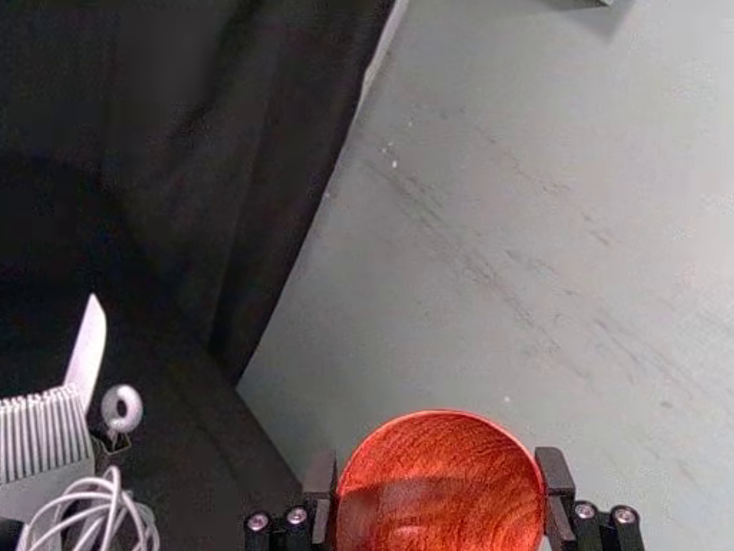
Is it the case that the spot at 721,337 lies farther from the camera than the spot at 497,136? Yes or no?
no
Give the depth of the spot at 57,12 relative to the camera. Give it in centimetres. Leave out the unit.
62.7
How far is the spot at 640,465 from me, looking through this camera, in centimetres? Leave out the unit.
59.9
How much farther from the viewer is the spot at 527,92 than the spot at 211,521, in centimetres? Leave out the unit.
16.7
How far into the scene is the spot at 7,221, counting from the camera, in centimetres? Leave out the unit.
63.9
